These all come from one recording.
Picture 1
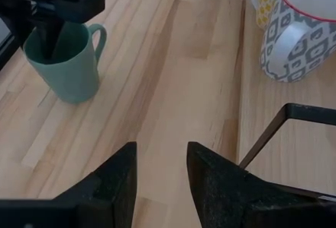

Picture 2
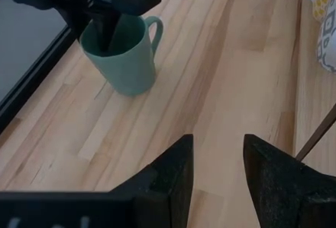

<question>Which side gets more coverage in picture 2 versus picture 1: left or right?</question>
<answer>Left</answer>
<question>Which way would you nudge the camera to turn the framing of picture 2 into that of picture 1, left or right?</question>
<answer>Right</answer>
